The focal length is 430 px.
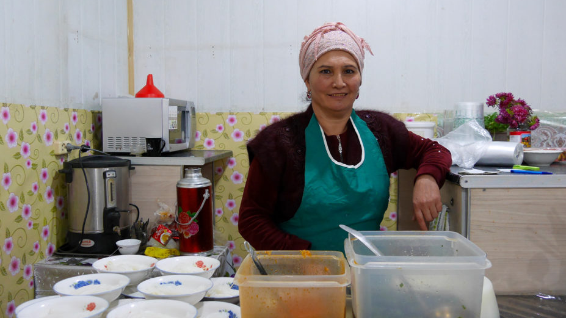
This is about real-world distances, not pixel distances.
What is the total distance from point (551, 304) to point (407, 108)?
65.3 inches

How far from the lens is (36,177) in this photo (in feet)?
6.22

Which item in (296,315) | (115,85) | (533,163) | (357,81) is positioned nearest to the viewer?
(296,315)

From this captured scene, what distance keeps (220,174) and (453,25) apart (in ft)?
5.65

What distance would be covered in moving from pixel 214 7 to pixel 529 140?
1997 millimetres

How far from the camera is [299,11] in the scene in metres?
2.73

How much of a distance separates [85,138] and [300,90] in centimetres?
130

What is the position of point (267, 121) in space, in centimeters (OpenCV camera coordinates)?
(-10, -24, 277)

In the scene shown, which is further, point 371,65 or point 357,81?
point 371,65

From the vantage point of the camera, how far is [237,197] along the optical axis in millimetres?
2796

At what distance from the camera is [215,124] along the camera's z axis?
9.15 ft

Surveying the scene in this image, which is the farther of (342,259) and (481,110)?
(481,110)

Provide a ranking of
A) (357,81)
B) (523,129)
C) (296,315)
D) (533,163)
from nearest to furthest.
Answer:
(296,315) → (357,81) → (533,163) → (523,129)

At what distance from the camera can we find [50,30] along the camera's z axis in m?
2.02

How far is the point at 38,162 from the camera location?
1905 mm

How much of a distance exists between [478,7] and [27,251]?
275cm

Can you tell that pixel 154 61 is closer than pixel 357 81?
No

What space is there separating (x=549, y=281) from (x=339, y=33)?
1.03 m

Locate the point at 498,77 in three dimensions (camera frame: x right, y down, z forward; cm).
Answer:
(132, -50, 262)

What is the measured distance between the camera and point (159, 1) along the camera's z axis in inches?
110

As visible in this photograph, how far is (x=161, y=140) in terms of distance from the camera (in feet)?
7.41

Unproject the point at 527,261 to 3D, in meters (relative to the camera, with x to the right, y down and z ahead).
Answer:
(0.77, 0.32, 1.35)

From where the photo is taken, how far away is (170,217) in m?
2.17
